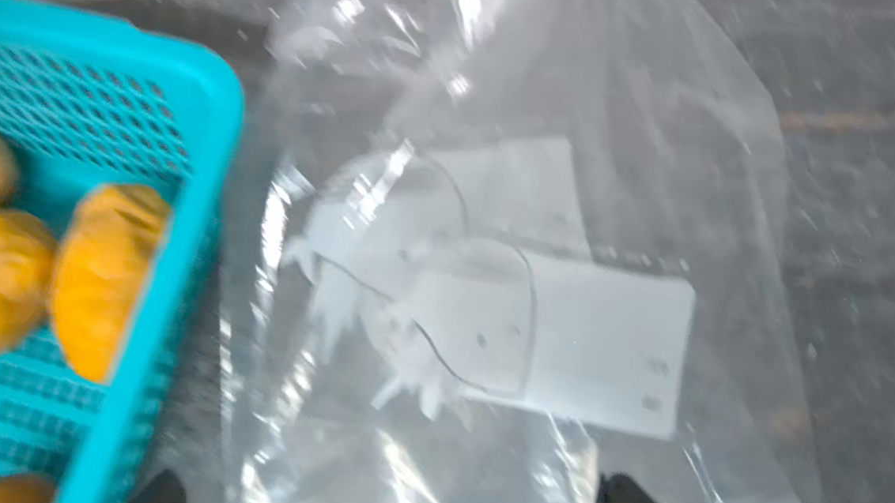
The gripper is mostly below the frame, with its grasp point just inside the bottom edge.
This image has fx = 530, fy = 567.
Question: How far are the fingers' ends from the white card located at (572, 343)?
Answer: 0.21 m

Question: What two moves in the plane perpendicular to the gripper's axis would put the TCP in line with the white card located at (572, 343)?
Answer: 0.09 m to the right, 0.10 m down

